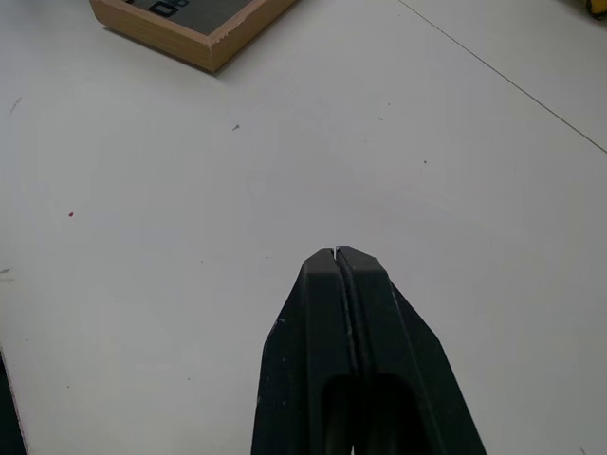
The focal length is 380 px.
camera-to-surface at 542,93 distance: 28.3 centimetres
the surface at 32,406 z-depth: 15.9 centimetres
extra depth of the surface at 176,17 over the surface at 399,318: 20.7 centimetres
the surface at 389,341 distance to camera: 6.1 centimetres
